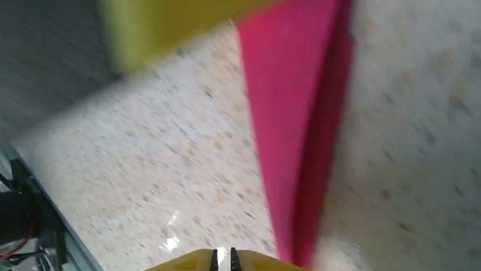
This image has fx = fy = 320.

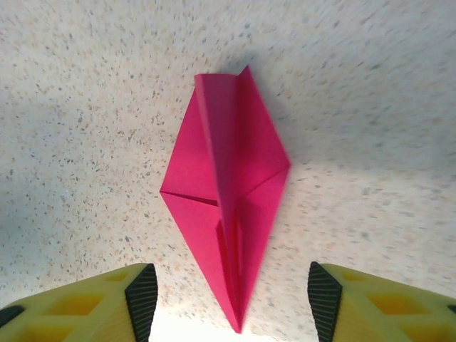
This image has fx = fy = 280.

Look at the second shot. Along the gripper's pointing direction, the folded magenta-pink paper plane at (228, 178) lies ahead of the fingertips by 11.2 cm.
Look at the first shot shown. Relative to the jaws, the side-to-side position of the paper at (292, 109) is 2.2 cm to the right.
